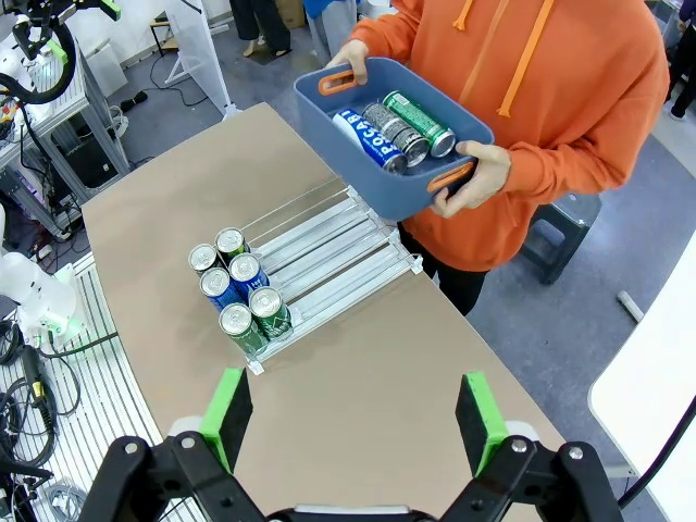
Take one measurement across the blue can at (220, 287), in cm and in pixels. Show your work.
True size ≈ 4.5 cm
Endpoints: (207, 296), (231, 282)
Apparent size = sqrt((231 - 207)^2 + (296 - 282)^2) = 28 px
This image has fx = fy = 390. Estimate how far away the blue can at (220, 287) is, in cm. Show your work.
Depth = focal length * true size / apparent size = 390 * 4.5 / 28 = 62.7 cm
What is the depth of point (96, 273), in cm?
92.7
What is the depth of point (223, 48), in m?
2.669
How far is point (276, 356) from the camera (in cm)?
69.8
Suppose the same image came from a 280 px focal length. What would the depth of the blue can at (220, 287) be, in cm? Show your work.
Depth = focal length * true size / apparent size = 280 * 4.5 / 28 = 45.0 cm
